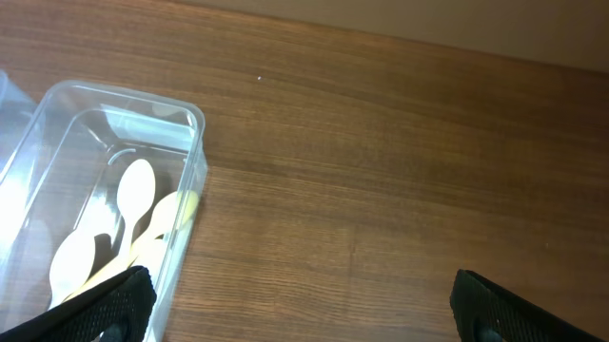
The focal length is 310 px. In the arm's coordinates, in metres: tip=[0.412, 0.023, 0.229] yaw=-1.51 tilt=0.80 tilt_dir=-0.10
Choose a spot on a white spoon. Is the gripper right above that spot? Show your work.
White spoon: at (74, 256)
Going straight down, the gripper lands at: (264, 285)
Error right in the picture ≈ -0.179 m
Error up in the picture ≈ 0.024 m
Picture right, in the arm's axes = (cos(yaw), sin(yaw)) = (cos(-1.51), sin(-1.51)) = (0.061, -0.998)
Picture up, in the arm's axes = (-sin(yaw), cos(yaw)) = (0.998, 0.061)
Move = error right · picture right + error up · picture up = -0.179 · (0.061, -0.998) + 0.024 · (0.998, 0.061) = (0.013, 0.180) m
Target = tip + move = (0.412, 0.023) + (0.013, 0.180) = (0.425, 0.203) m
Length of the move = √(0.013² + 0.180²) = 0.180 m
Lined up (within 0.02 m)? 0.180 ≥ 0.02, so no
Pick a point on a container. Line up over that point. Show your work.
Container: at (110, 124)
Going straight down, the gripper lands at: (264, 285)
Error right in the picture ≈ -0.165 m
Error up in the picture ≈ 0.151 m
Picture right, in the arm's axes = (cos(yaw), sin(yaw)) = (cos(-1.51), sin(-1.51)) = (0.061, -0.998)
Picture up, in the arm's axes = (-sin(yaw), cos(yaw)) = (0.998, 0.061)
Move = error right · picture right + error up · picture up = -0.165 · (0.061, -0.998) + 0.151 · (0.998, 0.061) = (0.141, 0.174) m
Target = tip + move = (0.412, 0.023) + (0.141, 0.174) = (0.553, 0.197) m
Length of the move = √(0.141² + 0.174²) = 0.224 m
Lined up before moving (within 0.02 m)? 0.224 ≥ 0.02, so no
